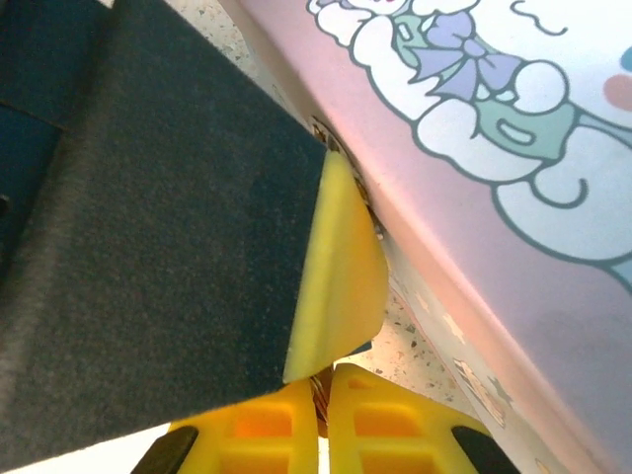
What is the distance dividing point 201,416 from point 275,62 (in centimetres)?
7.5

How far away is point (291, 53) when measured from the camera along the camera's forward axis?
2.93 inches

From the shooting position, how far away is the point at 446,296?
0.214 ft

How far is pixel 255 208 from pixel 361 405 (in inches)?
1.71

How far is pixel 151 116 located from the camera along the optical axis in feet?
0.149

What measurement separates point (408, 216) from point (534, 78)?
32mm

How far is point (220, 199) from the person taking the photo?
4.7 cm

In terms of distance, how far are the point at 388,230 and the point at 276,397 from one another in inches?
1.49

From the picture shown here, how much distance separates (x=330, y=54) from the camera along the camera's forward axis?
7.2 cm

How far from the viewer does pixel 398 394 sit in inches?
2.89

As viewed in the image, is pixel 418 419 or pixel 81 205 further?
pixel 418 419

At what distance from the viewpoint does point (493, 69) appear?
65 millimetres

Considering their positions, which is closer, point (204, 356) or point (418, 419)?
point (204, 356)

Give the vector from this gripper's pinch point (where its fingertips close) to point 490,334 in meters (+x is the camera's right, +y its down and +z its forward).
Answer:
(0.024, -0.021, -0.036)

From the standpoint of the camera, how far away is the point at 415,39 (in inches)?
2.75

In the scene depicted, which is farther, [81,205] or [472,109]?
[472,109]

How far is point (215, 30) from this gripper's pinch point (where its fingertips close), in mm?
167

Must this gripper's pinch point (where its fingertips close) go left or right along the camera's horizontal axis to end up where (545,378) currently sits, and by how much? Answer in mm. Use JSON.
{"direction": "right", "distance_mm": 28}

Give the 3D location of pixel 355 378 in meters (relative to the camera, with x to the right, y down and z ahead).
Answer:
(0.008, 0.029, 0.081)

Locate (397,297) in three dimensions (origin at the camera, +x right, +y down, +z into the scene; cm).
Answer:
(3.0, 2.2, 14.7)

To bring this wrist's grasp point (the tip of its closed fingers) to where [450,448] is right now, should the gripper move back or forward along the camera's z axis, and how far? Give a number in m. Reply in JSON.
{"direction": "back", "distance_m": 0.037}

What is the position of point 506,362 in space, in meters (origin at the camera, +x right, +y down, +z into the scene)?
(0.028, 0.018, 0.058)

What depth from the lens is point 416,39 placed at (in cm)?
7.0

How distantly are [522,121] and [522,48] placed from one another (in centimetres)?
1.5
